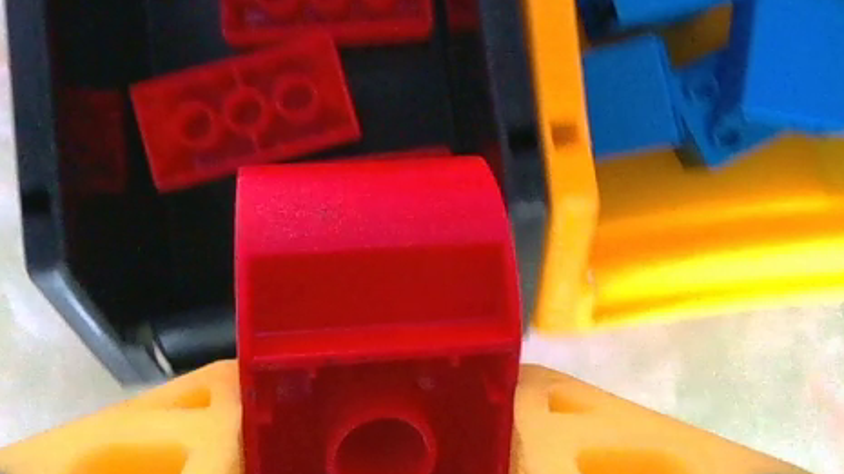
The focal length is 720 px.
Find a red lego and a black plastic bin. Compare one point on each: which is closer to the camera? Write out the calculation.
Red lego: at (380, 287), depth ~ 7.8 cm
Black plastic bin: at (135, 264), depth ~ 20.2 cm
Compare the depths: 7.8 < 20.2
Closer: red lego
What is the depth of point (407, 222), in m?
0.080
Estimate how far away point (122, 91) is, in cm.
20.8
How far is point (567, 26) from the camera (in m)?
0.163
